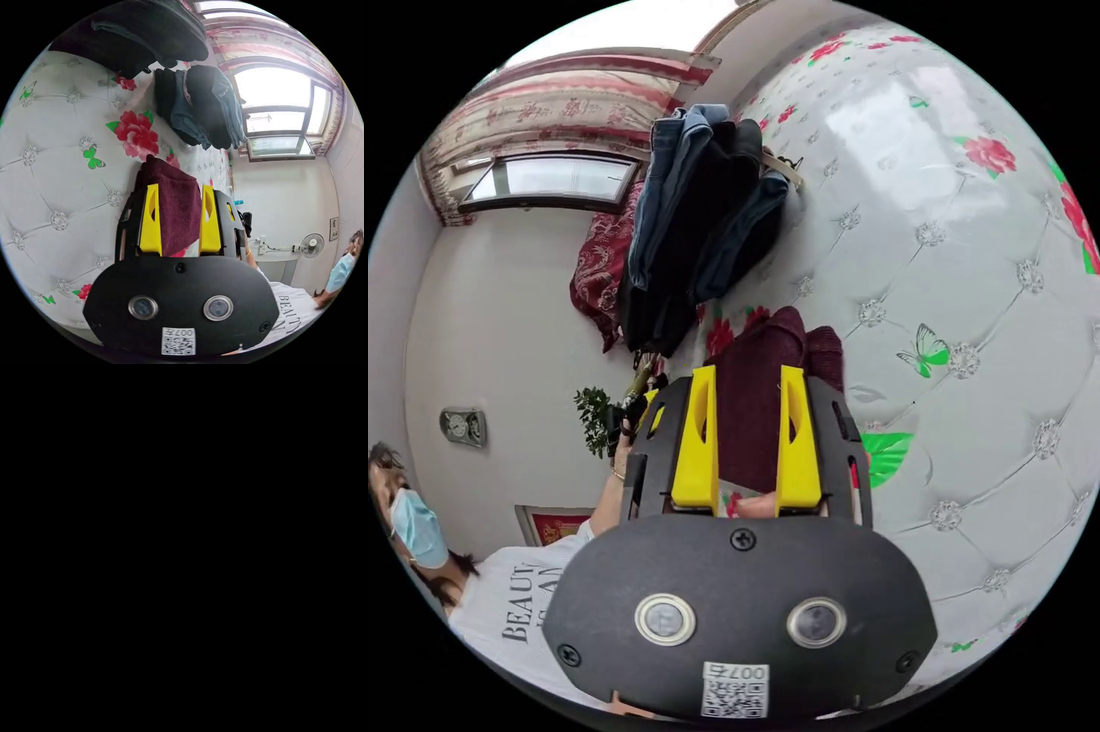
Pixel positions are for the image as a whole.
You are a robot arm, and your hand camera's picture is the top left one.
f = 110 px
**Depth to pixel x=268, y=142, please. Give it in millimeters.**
approximately 1539 mm

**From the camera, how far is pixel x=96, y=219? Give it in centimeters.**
approximately 14 cm

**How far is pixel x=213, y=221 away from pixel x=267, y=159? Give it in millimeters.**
approximately 1924 mm

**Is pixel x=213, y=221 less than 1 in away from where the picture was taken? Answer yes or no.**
no

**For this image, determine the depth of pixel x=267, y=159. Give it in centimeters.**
approximately 138 cm

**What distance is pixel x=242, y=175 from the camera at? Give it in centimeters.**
approximately 185 cm

